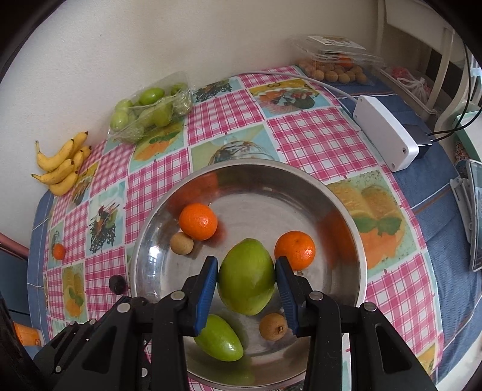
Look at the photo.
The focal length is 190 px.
Does the large green fruit at (246, 277) measure narrower than 80mm? Yes
Relative to where the bowl at (258, 198) is, is the large green fruit at (246, 277) closer to the lens or farther from it? Closer
To drag the bowl at (258, 198) across to the large green fruit at (246, 277), does it go up or down in the image? Down
